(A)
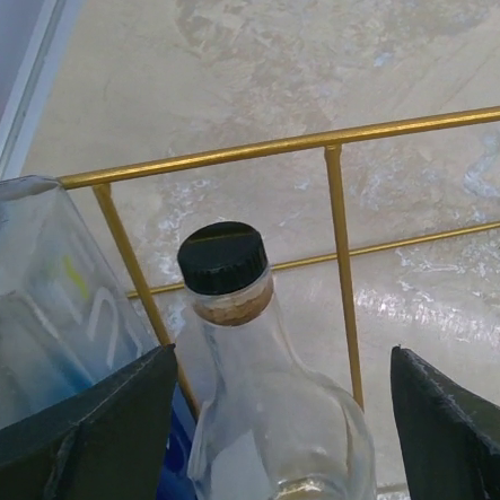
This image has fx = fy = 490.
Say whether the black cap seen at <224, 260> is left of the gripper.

Yep.

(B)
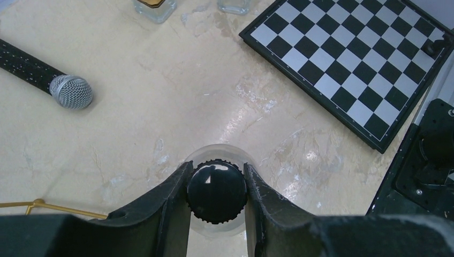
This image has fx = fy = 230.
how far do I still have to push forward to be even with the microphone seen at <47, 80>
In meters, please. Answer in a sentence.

It's 0.196 meters.

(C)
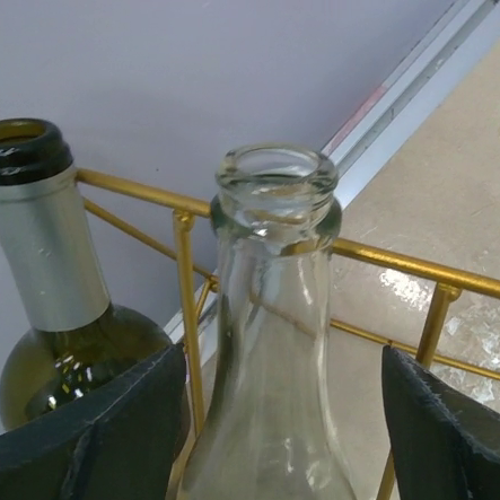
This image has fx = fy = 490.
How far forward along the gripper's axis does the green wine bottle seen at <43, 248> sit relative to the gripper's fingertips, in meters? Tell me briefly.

Close to 0.025 meters.

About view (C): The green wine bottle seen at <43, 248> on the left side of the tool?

Yep.

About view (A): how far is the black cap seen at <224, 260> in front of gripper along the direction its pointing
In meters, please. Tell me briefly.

Around 0.023 meters forward.

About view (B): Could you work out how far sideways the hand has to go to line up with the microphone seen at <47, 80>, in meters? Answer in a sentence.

My estimate is 0.259 meters left.

